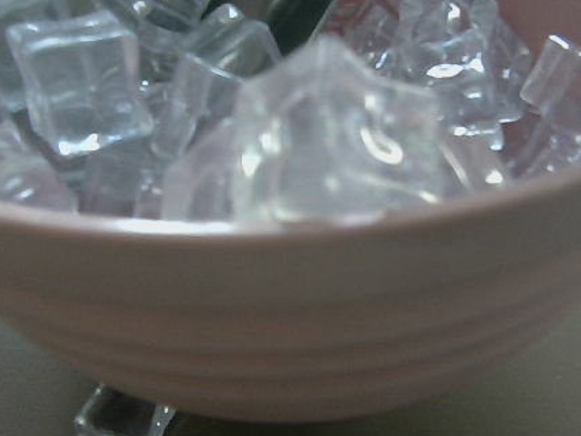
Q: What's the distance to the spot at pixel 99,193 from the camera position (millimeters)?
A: approx. 136 mm
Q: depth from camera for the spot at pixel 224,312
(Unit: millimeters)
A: approx. 94 mm
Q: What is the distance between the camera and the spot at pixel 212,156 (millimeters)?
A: approx. 133 mm
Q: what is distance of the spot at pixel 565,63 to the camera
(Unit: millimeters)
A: approx. 184 mm
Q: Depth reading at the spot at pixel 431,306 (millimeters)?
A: approx. 98 mm
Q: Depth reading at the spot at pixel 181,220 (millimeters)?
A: approx. 125 mm
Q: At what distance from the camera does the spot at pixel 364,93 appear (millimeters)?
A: approx. 144 mm
